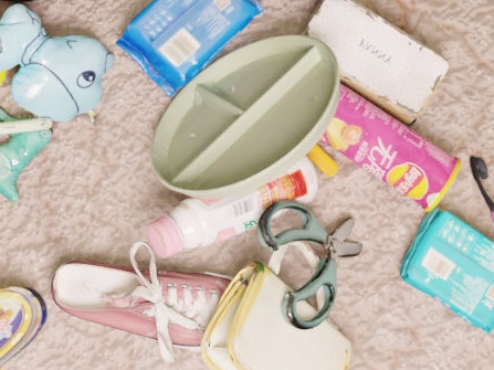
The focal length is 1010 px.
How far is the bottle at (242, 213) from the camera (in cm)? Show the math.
Opposite edges: (146, 241), (318, 180)
True span: about 19.5 cm
Apparent span = sqrt((318 - 146)^2 + (241 - 180)^2) = 182 px
Depth = focal length * true span / apparent span = 1010 * 19.5 / 182 = 108.2 cm
